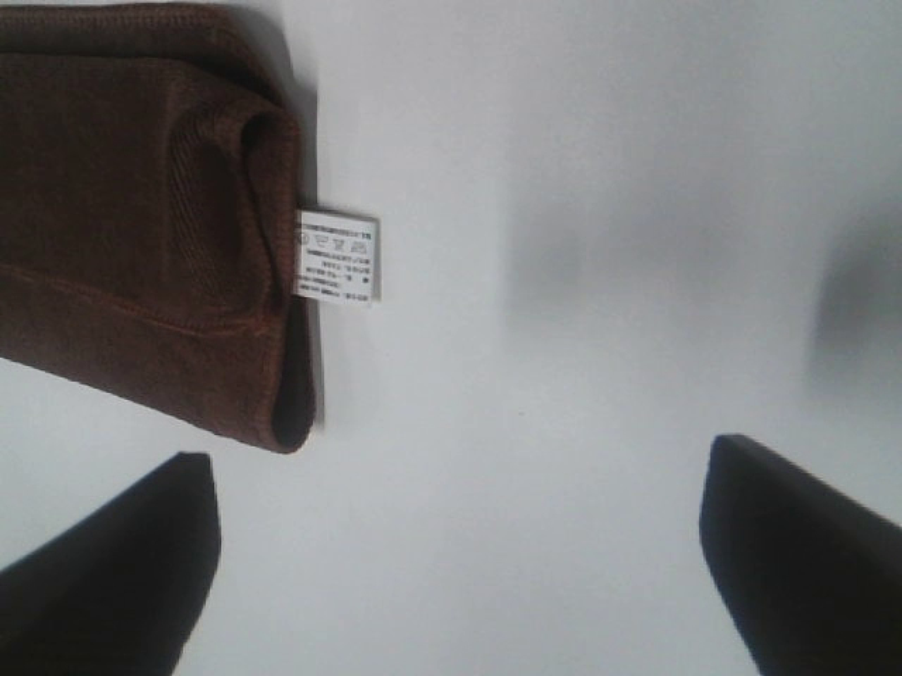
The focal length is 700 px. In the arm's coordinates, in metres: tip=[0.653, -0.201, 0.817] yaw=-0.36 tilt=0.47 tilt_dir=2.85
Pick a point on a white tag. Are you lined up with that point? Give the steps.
White tag: pixel (336, 245)
Spot straight below the gripper: (572, 342)
Gap right in the picture ≈ -0.070 m
Gap up in the picture ≈ 0.015 m
Picture right, in the arm's axes = (cos(yaw), sin(yaw)) = (cos(-0.36), sin(-0.36)) = (0.936, -0.352)
Picture up, in the arm's axes = (-sin(yaw), cos(yaw)) = (0.352, 0.936)
Move = gap right × picture right + gap up × picture up = -0.070 × (0.936, -0.352) + 0.015 × (0.352, 0.936) = (-0.060, 0.039) m
Target = tip + move = (0.653, -0.201) + (-0.060, 0.039) = (0.593, -0.162) m
Distance to move = √((-0.060)² + 0.039²) = 0.072 m
Lined up (within 0.02 m)? 0.072 ≥ 0.02, so no
